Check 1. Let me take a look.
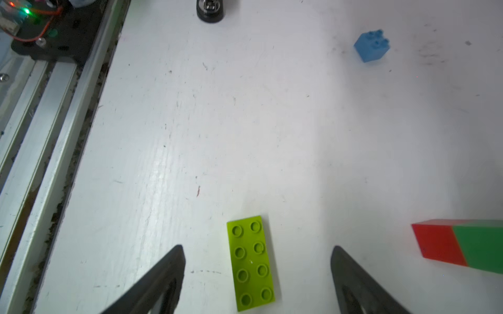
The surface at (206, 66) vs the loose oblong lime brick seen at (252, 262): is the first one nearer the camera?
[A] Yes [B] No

B

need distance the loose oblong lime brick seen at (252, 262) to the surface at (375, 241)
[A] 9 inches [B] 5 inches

B

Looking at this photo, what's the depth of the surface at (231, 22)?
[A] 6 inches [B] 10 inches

B

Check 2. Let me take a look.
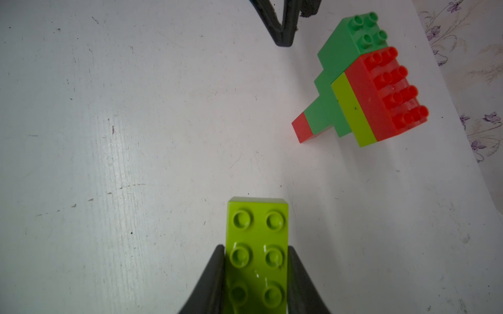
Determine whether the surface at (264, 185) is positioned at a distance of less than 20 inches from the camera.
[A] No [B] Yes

B

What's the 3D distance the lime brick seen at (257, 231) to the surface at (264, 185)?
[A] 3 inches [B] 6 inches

B

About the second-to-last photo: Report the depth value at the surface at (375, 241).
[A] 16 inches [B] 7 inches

B

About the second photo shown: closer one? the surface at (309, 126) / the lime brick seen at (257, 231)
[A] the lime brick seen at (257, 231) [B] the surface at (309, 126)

A

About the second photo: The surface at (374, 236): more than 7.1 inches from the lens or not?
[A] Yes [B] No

A

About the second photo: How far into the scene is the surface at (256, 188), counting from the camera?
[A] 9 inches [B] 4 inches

A

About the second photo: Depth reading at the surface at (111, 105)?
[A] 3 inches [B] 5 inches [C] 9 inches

C

